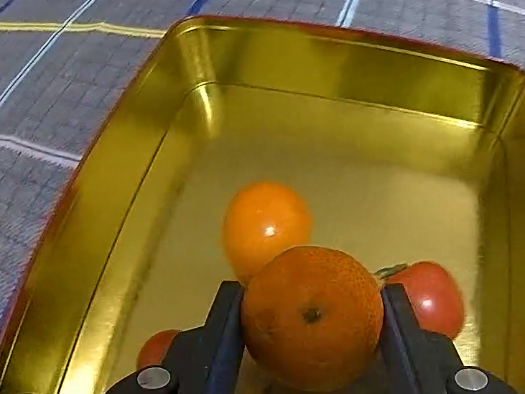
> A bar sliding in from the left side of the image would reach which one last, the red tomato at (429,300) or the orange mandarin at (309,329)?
the red tomato
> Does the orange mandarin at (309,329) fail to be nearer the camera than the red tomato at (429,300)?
no
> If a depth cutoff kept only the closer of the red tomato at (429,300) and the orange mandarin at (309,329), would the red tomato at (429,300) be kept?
no
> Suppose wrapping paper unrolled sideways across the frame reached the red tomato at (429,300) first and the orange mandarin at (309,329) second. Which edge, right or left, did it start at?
right
